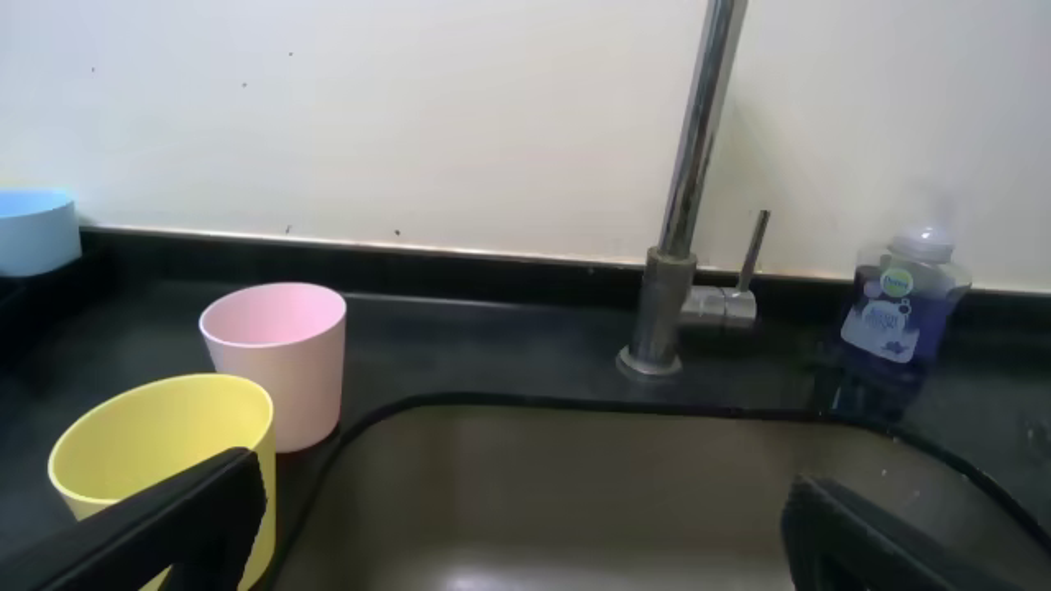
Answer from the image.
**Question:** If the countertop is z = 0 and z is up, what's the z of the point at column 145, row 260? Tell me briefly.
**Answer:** Relative to the countertop, the height of the point at column 145, row 260 is 20 mm.

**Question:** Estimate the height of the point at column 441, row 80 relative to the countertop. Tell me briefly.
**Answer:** The point at column 441, row 80 is 188 mm above the countertop.

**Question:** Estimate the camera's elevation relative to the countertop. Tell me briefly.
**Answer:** The lens's height over the countertop is 246 mm.

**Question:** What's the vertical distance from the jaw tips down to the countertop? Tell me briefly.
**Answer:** The fingertips are 169 mm off the countertop.

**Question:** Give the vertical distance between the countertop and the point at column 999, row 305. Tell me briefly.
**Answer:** Measured up from the countertop, the point at column 999, row 305 is at 28 mm.

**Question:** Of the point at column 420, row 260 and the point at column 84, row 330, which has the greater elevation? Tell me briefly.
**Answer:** The one that's higher is the point at column 420, row 260.

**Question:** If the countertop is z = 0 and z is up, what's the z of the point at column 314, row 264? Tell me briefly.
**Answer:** Measured up from the countertop, the point at column 314, row 264 is at 27 mm.

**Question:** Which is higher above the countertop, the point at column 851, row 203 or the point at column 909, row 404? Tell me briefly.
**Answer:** The one that's higher is the point at column 851, row 203.

